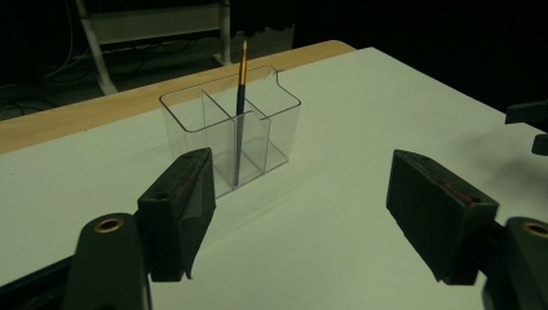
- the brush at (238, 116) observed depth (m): 0.24
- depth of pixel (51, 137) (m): 0.36
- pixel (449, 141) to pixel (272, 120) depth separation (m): 0.15
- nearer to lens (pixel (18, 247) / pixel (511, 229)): pixel (511, 229)
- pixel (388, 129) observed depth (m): 0.42
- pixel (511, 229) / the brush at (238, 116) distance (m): 0.20
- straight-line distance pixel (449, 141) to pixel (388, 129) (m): 0.09
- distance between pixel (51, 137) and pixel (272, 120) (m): 0.30
